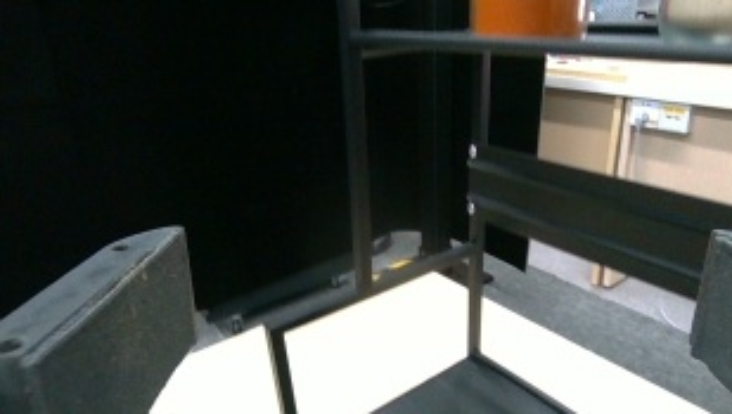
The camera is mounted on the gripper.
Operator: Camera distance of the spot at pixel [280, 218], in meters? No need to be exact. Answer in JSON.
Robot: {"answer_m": 1.55}
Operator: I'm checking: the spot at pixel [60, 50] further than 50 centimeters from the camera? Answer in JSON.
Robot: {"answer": true}
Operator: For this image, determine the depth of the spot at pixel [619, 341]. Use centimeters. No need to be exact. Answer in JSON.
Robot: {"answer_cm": 142}
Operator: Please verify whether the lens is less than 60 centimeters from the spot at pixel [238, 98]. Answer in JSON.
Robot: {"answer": false}
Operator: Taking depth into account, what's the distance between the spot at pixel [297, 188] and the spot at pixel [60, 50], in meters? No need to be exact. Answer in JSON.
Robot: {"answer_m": 0.68}
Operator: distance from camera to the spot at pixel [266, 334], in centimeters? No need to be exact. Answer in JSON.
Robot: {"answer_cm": 34}
